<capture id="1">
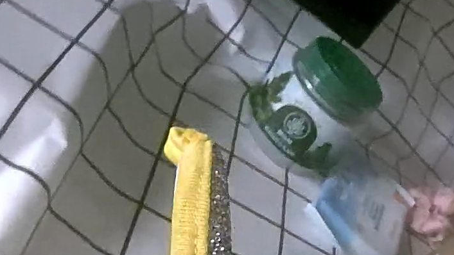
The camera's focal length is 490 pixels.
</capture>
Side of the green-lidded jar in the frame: right.
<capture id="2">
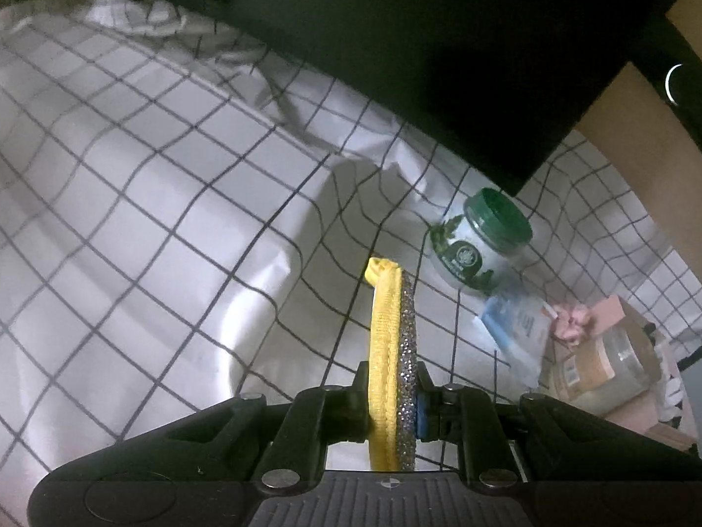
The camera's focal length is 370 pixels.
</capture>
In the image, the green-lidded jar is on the right.
